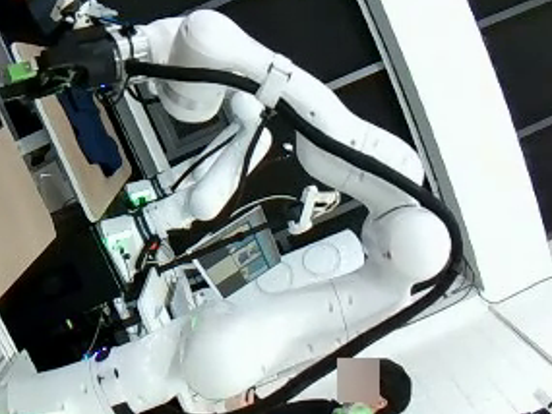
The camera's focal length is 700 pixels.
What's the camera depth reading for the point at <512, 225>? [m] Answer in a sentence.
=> The point at <512, 225> lies at roughly 5.04 m from the camera.
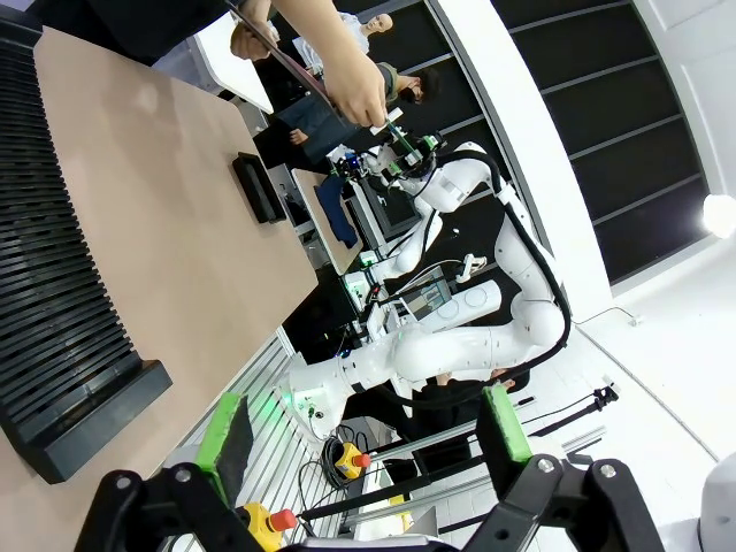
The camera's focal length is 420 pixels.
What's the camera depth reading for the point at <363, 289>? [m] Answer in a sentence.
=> The point at <363, 289> lies at roughly 2.23 m from the camera.
